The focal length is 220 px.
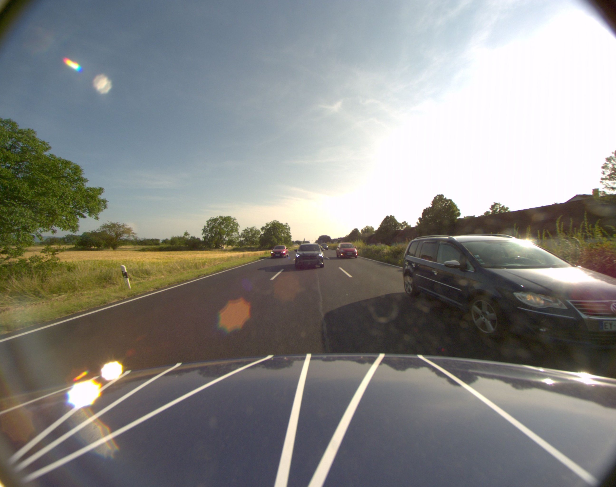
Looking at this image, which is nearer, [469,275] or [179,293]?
[469,275]

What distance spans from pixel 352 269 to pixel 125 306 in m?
11.0

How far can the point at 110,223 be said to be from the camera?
62.3m

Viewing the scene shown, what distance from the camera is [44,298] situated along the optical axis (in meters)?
8.04

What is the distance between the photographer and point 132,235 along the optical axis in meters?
64.9

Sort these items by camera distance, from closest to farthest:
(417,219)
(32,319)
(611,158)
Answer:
(32,319)
(611,158)
(417,219)

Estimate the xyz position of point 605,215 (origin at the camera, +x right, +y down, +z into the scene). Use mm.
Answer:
(27331, -2836, 19946)

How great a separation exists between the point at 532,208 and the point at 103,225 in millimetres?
93750

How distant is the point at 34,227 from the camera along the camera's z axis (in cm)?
1263

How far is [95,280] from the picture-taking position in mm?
10795

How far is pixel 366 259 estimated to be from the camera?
21035 mm

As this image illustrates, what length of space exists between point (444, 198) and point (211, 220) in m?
59.2

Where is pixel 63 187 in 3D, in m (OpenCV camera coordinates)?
(-17.18, -4.06, 15.13)

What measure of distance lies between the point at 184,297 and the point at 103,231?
75.9 meters

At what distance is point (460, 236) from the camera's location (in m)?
38.2

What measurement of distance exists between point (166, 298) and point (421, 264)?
7.98 meters

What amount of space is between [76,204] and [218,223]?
47333 millimetres

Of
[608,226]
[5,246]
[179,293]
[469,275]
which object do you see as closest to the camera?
[469,275]

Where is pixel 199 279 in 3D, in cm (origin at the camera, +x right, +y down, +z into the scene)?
(-575, 176, 1130)

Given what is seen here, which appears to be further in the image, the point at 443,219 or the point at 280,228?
the point at 280,228

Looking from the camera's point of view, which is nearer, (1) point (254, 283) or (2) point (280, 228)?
(1) point (254, 283)

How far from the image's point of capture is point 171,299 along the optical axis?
7128mm

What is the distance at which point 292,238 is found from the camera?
68.7 meters
